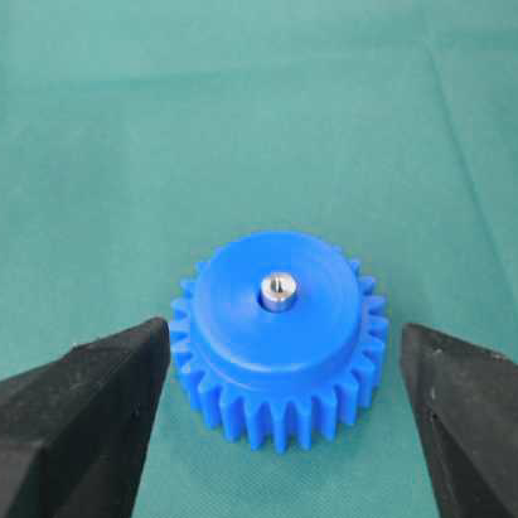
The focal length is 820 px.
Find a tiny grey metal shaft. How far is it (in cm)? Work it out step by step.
Location: (277, 291)
Edges: (260, 292), (298, 292)
Size in the image = 298 - 260 = 38 px
True size ≈ 1.3 cm
Distance from the camera = focal length * true size / size in the image = 820 * 1.3 / 38 = 28.1 cm
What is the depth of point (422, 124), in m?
0.39
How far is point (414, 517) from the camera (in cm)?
28.5
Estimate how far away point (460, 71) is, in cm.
40.6
